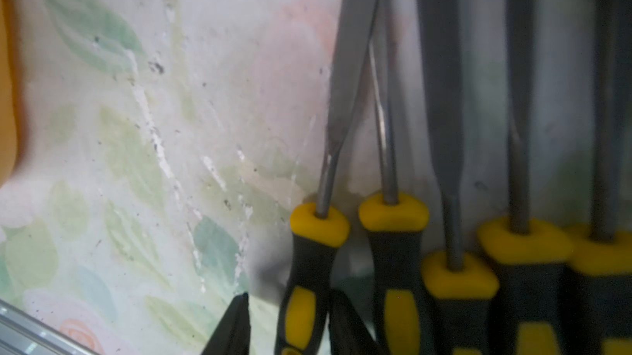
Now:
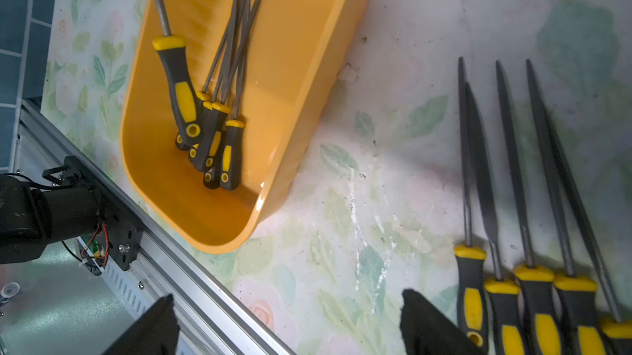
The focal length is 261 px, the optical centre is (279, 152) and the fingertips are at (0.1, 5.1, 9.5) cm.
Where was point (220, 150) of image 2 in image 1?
out of view
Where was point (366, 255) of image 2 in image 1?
[205, 234]
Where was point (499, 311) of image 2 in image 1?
[450, 329]
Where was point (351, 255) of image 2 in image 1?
[181, 238]
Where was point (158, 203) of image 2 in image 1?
out of view
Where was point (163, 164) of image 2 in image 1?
out of view
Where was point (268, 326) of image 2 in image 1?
[96, 351]
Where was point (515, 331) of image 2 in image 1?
out of view
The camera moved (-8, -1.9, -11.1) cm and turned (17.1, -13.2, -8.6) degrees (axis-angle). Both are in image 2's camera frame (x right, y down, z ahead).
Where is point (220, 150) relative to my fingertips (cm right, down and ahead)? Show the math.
Match in image 1: out of view, so can't triangulate
Depth by eye ≈ 24.7 cm
Right of the camera = (x - centre x) · depth / focal length = (220 - 279) · 24.7 / 261 = -5.6 cm
Down from the camera = (y - centre y) · depth / focal length = (150 - 152) · 24.7 / 261 = -0.2 cm
Offset = (right, down, depth) - fingertips = (-5.6, -0.2, 24.7) - (0.1, 5.1, 9.5) = (-5.7, -5.3, 15.2) cm
If I closed now, would that point be between the fingertips? no
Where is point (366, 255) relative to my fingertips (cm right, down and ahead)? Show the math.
Match in image 1: (205, 234)
Lens distortion: small
With the camera's turn undone = (205, 234) rotated by (-17.1, 13.2, 8.6) degrees = (243, 316)
Shift in x = 243 - 366 = -123 px
Pixels from centre = 243 - 279 = -36 px
Depth = (focal length · move right - pixels from centre · move ahead) / shift = (261 · (-8) - (-36) · (-11.1)) / (-123) = (-2088 - 399.6) / (-123) = -2487.6 / (-123) = 20.2 cm
Right of the camera ≈ 6.8 cm
Down from the camera ≈ 7.4 cm
Offset = (right, down, depth) - fingertips = (6.8, 7.4, 20.2) - (0.1, 5.1, 9.5) = (6.7, 2.3, 10.7) cm
If I closed now, would that point be between the fingertips? no
